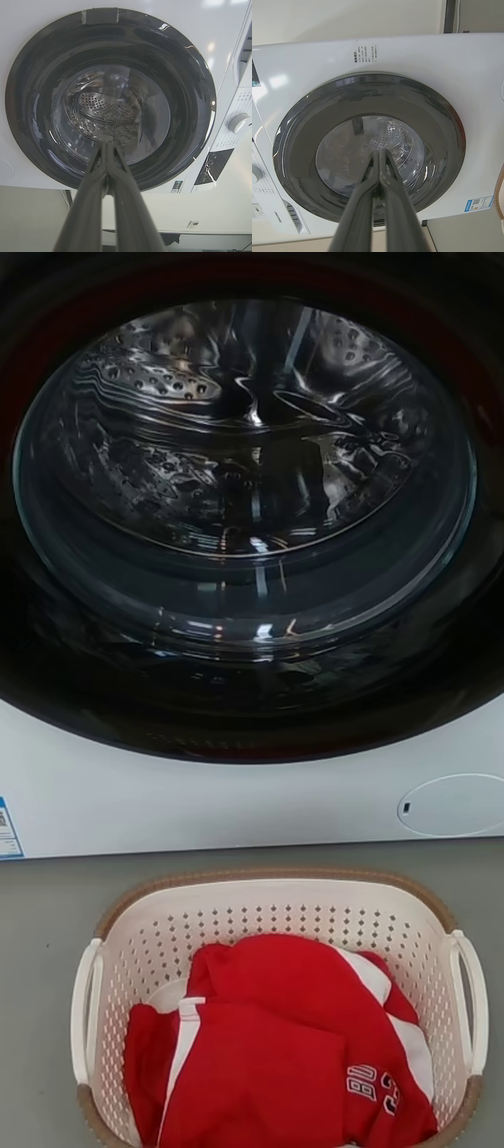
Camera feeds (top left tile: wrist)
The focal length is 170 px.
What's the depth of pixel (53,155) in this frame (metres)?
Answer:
That's 0.448 m.
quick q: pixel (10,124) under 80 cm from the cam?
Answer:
Yes
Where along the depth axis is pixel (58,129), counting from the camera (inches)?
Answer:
Looks like 17.1 in.
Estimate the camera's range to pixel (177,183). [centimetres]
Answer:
Estimated at 57.7 cm.
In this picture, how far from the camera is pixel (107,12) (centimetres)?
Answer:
I'd say 27.1 cm.
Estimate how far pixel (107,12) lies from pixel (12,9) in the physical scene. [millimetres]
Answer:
approx 177 mm
